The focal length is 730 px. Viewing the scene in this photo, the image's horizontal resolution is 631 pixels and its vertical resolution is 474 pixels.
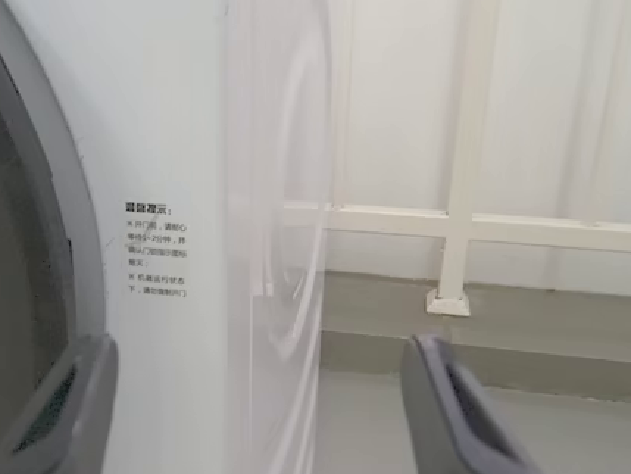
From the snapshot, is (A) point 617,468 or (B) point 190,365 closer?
(B) point 190,365

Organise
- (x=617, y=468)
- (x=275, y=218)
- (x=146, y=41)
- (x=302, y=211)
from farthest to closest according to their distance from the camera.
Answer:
(x=617, y=468), (x=302, y=211), (x=275, y=218), (x=146, y=41)

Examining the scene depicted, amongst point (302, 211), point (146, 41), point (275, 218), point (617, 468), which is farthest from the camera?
point (617, 468)

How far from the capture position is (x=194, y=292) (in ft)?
1.108

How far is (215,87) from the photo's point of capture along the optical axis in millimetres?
307

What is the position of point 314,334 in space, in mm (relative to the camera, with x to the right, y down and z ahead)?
(-6, 98, 720)

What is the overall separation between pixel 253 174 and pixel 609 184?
38.19 inches

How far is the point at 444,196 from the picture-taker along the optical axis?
1.200m

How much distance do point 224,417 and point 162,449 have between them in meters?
0.040

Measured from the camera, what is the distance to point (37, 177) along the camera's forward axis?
0.289 metres

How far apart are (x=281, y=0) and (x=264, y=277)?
0.154 meters

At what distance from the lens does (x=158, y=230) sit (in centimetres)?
33.0

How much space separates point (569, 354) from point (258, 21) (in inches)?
37.35

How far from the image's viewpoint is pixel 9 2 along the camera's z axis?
0.305 meters

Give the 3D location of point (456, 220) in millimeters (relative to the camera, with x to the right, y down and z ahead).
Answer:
(214, -26, 1163)

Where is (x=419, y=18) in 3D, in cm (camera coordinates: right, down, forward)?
(15.2, -33.3, 112.2)

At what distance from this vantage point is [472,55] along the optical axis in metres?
1.068

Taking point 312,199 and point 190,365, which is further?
point 312,199

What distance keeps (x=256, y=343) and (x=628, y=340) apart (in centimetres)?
93.9

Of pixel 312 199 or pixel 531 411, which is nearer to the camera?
pixel 312 199

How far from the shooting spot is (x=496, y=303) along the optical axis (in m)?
1.275

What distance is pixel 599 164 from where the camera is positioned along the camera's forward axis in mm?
1179

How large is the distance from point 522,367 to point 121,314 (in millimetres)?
925
